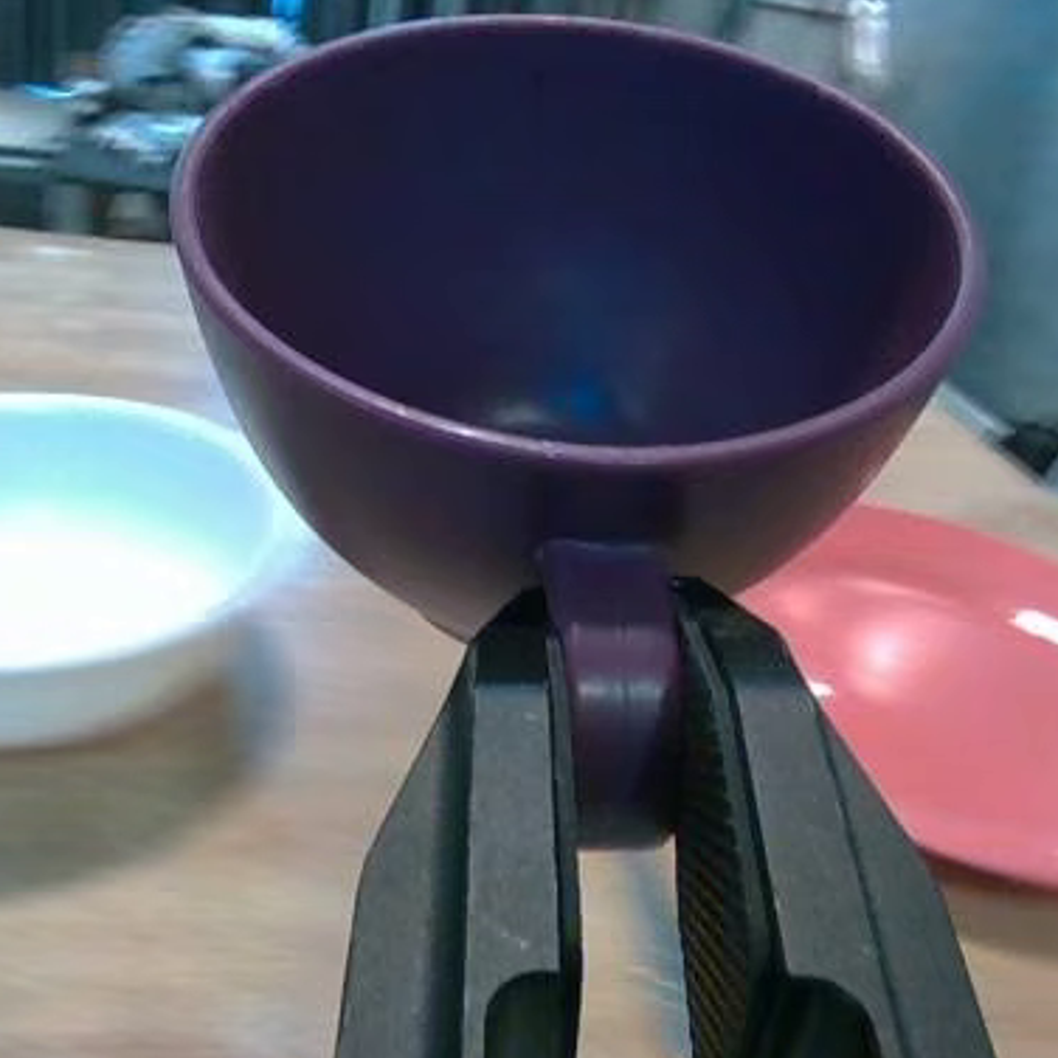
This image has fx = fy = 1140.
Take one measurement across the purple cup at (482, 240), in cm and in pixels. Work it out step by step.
Actual size ≈ 8.6 cm
Opposite edges: (262, 76), (839, 508)
Size in pixels = √((839 − 262)² + (508 − 76)²) = 721 px
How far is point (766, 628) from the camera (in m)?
0.092
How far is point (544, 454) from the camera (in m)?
0.099
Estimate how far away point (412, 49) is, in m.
0.155
